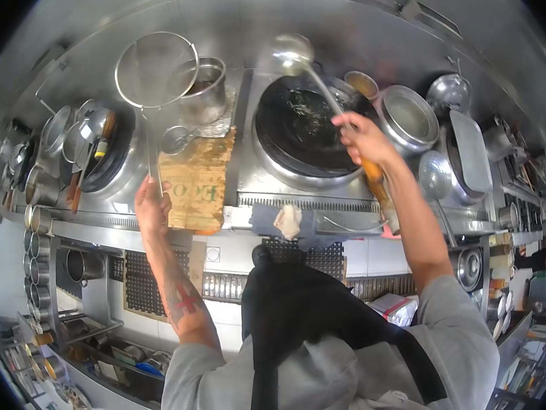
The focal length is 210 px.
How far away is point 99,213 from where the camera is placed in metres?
0.731

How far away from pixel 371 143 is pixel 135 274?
1846mm

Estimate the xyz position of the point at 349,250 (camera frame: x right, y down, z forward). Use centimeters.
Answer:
(56.0, 33.3, 144.8)

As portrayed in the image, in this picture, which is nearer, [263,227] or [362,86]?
[263,227]

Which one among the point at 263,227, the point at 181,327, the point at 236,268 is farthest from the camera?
the point at 236,268

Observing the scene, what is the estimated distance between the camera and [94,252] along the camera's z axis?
3.878 ft

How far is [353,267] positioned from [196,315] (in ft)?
4.443

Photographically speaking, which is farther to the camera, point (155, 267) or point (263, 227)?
point (263, 227)

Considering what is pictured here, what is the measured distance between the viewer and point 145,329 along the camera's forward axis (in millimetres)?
1261

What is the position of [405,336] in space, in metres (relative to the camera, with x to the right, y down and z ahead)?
(0.177, 0.176, 0.196)

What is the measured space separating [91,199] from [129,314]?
116.1cm

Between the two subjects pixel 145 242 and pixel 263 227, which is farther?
pixel 263 227

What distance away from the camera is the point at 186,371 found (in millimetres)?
217

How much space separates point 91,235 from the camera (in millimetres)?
787

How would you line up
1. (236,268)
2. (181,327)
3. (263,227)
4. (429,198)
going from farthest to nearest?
(236,268) > (429,198) > (263,227) > (181,327)

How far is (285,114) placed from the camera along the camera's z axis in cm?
71.2

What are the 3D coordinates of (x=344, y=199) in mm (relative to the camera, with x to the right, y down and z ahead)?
(299, -24, 839)

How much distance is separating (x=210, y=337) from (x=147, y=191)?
0.333m

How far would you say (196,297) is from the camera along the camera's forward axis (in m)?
0.392

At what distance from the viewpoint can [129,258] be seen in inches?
56.29

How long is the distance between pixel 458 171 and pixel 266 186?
0.999 m

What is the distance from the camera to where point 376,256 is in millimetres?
1445

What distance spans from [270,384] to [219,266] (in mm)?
1318
